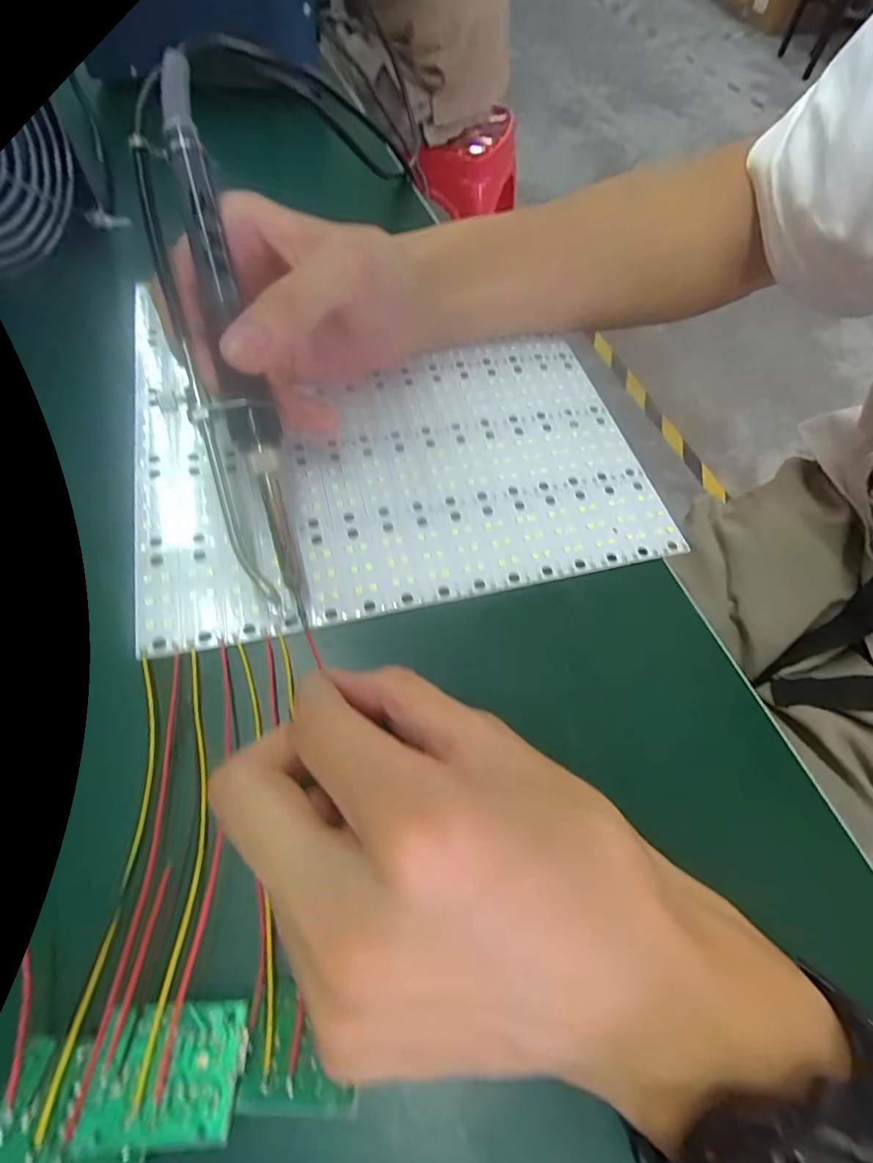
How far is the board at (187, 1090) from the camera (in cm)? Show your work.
Edges: (73, 1162), (246, 1002)
Real size parallel to the image plane ≈ 6.0 cm
Size in the image = √((246 - 73)² + (1162 - 1002)²) = 236 px
Focal length ≈ 510 px
Depth = focal length × real size / size in the image = 510 × 6.0 / 236 = 13.0 cm
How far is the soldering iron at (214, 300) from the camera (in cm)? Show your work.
Edges: (163, 54), (306, 625)
Real size parallel to the image plane ≈ 22.0 cm
Size in the image = √((306 - 163)² + (625 - 54)²) = 589 px
Depth = focal length × real size / size in the image = 510 × 22.0 / 589 = 19.0 cm
